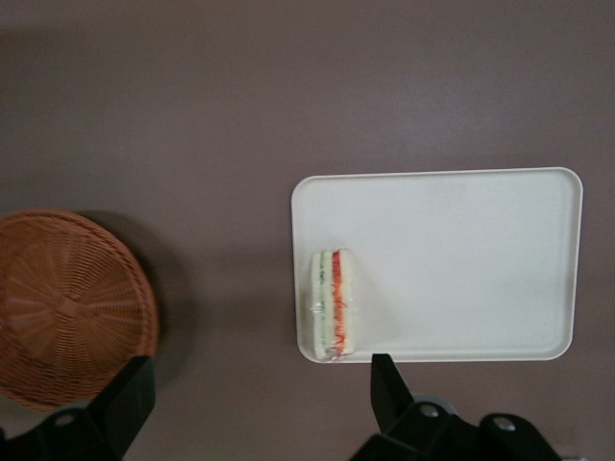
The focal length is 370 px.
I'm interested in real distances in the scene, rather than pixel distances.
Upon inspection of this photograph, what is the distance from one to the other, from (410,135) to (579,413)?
1.516ft

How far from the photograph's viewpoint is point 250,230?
1.706 feet

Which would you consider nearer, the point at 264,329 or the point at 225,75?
the point at 225,75

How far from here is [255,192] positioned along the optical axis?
511mm

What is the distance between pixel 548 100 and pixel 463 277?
9.81 inches

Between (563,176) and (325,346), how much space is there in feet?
1.243

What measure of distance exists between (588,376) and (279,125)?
0.553 m

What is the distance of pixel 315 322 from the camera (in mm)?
473

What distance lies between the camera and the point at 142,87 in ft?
1.637

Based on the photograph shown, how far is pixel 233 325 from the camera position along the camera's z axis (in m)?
0.543

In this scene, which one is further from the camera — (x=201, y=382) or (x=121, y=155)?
(x=201, y=382)

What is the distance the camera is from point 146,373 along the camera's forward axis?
13.8 cm

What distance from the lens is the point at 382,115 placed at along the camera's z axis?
48.5cm

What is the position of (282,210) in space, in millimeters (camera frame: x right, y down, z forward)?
(-39, -34, 513)

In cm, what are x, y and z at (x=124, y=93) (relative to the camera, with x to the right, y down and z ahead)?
(-25.1, -19.2, 50.2)

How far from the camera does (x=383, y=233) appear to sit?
0.507 metres

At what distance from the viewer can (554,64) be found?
462 mm

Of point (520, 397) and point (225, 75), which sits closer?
point (225, 75)

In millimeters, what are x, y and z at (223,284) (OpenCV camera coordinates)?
(-124, 71, 535)

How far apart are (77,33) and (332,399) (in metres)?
0.620

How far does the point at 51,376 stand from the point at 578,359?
0.761 metres
